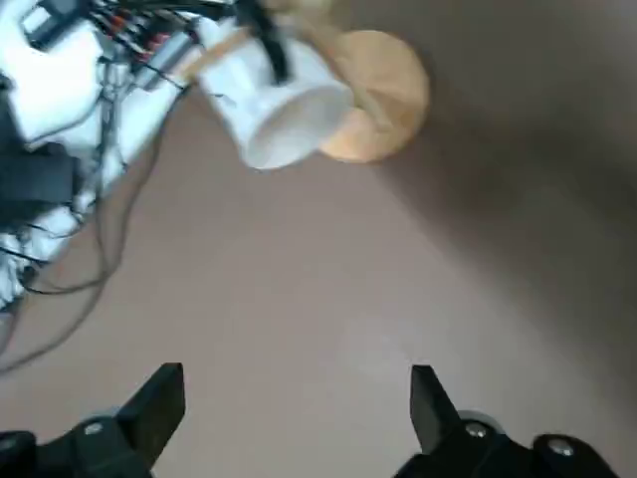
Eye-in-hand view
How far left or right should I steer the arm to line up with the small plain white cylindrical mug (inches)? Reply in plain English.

About 1.0 inches left.

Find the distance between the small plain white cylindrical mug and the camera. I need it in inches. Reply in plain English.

Maybe 11.4 inches.

